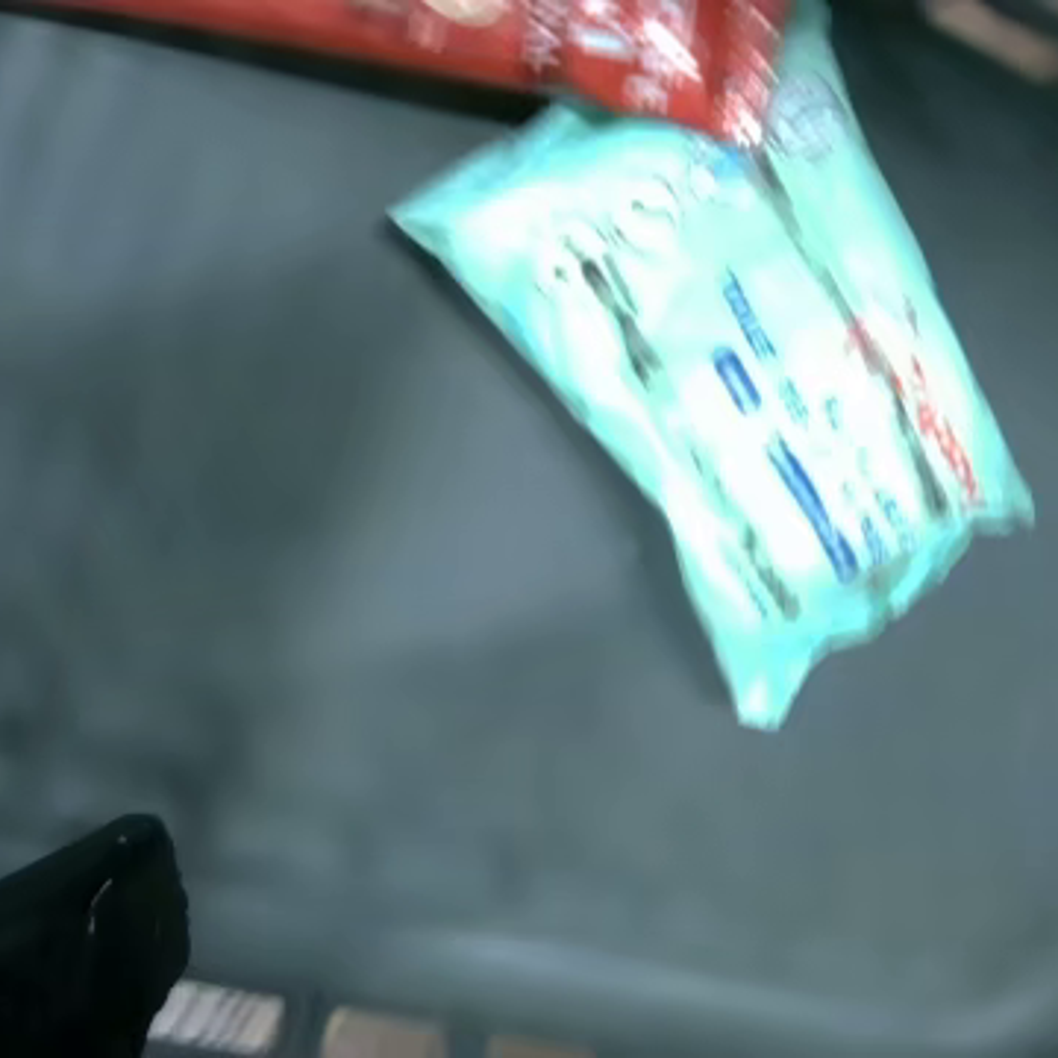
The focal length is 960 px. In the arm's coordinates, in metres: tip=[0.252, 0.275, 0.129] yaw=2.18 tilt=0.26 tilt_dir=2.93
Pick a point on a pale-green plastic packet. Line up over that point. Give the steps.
Pale-green plastic packet: at (697, 274)
Spot straight below the gripper: (538, 542)
Error right in the image ≈ 0.025 m
Error up in the image ≈ 0.056 m
Image right, in the arm's axes = (cos(yaw), sin(yaw)) = (cos(2.18), sin(2.18)) = (-0.572, 0.820)
Image up, in the arm's axes = (-sin(yaw), cos(yaw)) = (-0.820, -0.572)
Move = error right × image right + error up × image up = 0.025 × (-0.572, 0.820) + 0.056 × (-0.820, -0.572) = (-0.060, -0.012) m
Goal = tip + move = (0.252, 0.275) + (-0.060, -0.012) = (0.192, 0.263) m
Length of the move = √((-0.060)² + (-0.012)²) = 0.061 m
Already lined up (within 0.02 m)? 0.061 ≥ 0.02, so no
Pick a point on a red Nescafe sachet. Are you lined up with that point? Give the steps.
Red Nescafe sachet: at (653, 57)
Spot straight below the gripper: (538, 542)
Error right in the image ≈ 0.016 m
Error up in the image ≈ 0.089 m
Image right, in the arm's axes = (cos(yaw), sin(yaw)) = (cos(2.18), sin(2.18)) = (-0.572, 0.820)
Image up, in the arm's axes = (-sin(yaw), cos(yaw)) = (-0.820, -0.572)
Move = error right × image right + error up × image up = 0.016 × (-0.572, 0.820) + 0.089 × (-0.820, -0.572) = (-0.082, -0.038) m
Goal = tip + move = (0.252, 0.275) + (-0.082, -0.038) = (0.170, 0.237) m
Length of the move = √((-0.082)² + (-0.038)²) = 0.090 m
Lined up (within 0.02 m)? 0.090 ≥ 0.02, so no
